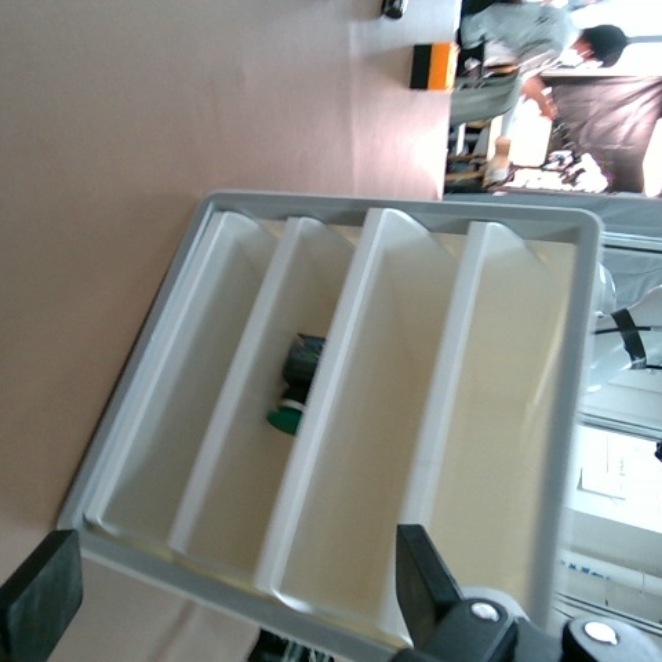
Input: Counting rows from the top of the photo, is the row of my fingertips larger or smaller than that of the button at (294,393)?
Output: larger
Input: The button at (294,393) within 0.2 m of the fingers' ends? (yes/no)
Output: no
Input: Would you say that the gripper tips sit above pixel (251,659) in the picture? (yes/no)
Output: yes
